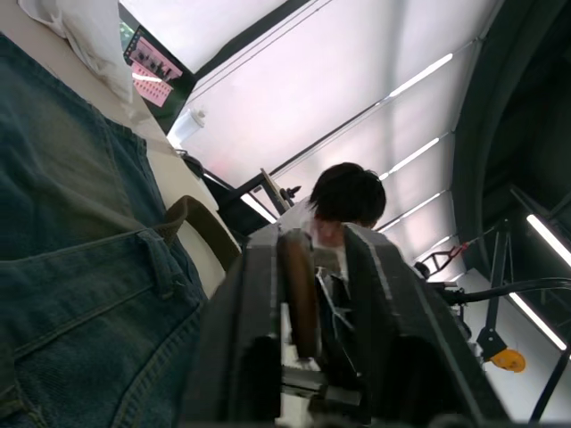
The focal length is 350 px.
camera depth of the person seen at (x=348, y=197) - 99 cm.
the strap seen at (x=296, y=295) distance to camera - 8 cm.
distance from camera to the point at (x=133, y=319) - 23 cm.
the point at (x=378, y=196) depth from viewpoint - 103 cm.
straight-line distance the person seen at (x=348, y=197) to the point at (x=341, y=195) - 2 cm.
